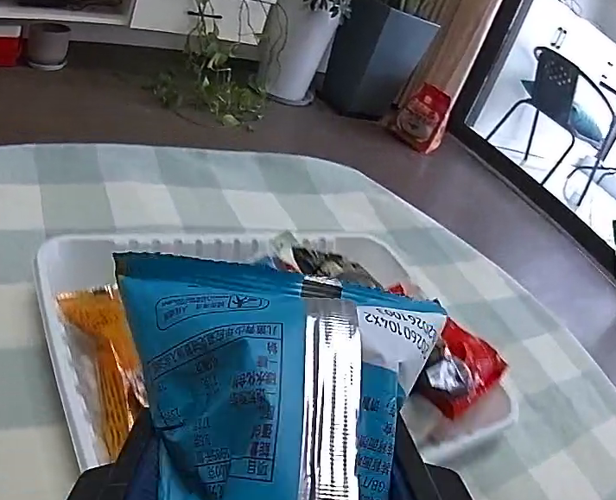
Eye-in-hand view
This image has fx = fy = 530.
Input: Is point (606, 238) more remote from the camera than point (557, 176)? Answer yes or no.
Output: No
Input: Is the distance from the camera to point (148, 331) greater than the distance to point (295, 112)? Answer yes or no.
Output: No
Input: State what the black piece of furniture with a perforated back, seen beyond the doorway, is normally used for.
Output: It is a chair, normally used for sitting on.
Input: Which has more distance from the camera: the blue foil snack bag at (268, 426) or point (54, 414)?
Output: Point (54, 414)
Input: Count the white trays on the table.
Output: One white tray.
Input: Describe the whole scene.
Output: A gripper holds a blue snack packet upside down above a table covered with a checkered cloth, where a white plastic tray holds other colorful packets. Behind the table, potted plants and a red bag stand on a dark floor. On the right, a black chair can be seen in a bright area beyond a dark-framed opening.
